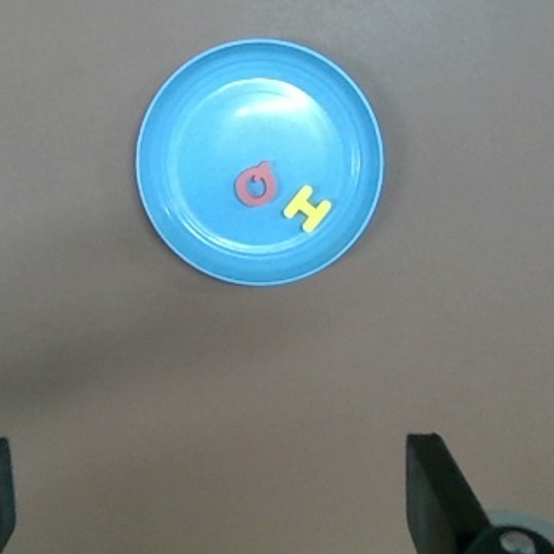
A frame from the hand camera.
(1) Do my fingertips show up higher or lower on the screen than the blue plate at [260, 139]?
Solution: lower
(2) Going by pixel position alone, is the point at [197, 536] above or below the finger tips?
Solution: below
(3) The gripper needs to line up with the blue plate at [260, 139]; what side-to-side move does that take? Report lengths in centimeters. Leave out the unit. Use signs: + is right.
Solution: +1.9
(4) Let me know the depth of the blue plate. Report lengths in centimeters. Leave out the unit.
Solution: 54.9
